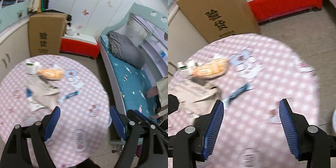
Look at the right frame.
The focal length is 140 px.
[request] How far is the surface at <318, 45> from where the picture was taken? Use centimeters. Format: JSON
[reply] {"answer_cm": 114.0}
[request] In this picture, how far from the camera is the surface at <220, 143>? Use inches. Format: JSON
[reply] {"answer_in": 12.9}
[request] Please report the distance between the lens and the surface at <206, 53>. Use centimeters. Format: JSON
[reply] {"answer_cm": 52.0}
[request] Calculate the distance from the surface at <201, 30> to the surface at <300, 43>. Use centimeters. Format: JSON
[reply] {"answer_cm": 91.9}
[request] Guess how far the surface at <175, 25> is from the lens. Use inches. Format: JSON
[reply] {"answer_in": 35.3}
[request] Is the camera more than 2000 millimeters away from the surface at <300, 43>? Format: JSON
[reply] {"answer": false}
